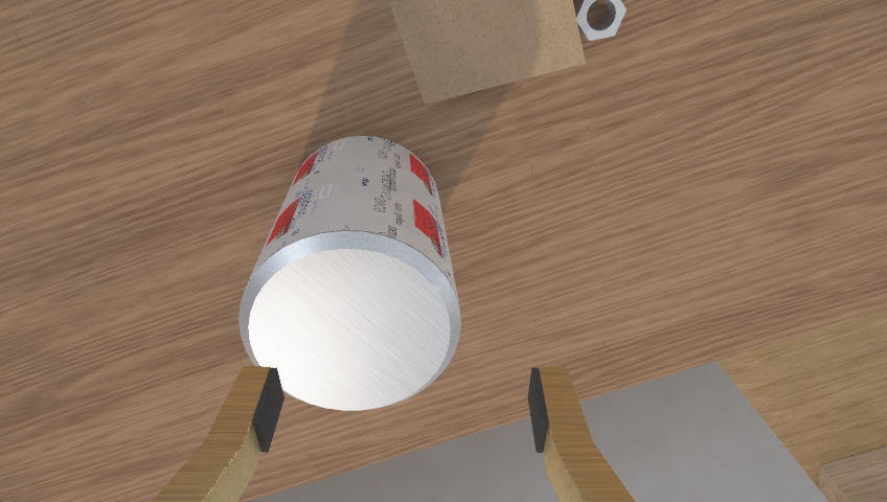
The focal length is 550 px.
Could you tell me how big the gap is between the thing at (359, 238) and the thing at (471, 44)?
~2.2 cm
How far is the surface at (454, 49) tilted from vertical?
~68 deg
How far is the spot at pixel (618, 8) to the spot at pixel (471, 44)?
~6.5 cm
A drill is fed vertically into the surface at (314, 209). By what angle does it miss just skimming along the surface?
~0 deg
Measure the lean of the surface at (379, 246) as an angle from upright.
~46 deg
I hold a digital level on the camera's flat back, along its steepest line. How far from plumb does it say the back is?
~61 deg
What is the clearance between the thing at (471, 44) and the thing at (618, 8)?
~0.4 cm
